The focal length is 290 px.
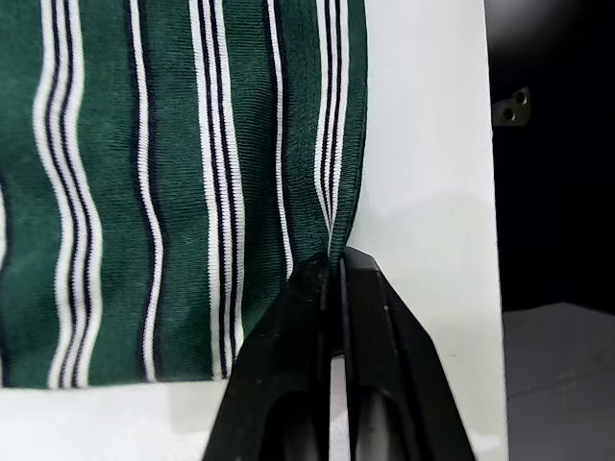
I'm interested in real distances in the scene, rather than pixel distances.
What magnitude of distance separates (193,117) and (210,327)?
0.07 m

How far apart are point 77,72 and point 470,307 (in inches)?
6.38

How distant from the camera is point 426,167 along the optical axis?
11.4cm

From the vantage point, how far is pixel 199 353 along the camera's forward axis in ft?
0.31

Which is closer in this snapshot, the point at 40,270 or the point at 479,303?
the point at 40,270

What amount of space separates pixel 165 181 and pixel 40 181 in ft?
0.12

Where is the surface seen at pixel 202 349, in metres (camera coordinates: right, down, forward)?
(-0.036, 0.033, 0.094)

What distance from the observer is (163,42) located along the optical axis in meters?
0.09

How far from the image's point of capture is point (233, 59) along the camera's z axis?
0.09 metres

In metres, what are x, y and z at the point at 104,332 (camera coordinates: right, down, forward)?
(-0.067, 0.027, 0.092)

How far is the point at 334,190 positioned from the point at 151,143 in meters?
0.06

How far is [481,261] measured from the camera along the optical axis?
0.394ft

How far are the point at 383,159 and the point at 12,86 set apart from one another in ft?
0.40

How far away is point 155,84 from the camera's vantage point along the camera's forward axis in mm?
92

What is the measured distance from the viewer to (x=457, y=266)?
0.12 metres

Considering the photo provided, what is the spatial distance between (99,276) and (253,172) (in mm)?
58

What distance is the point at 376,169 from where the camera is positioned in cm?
11.0

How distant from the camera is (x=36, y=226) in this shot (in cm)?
9.0

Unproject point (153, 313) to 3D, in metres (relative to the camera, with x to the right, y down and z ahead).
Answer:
(-0.051, 0.021, 0.092)
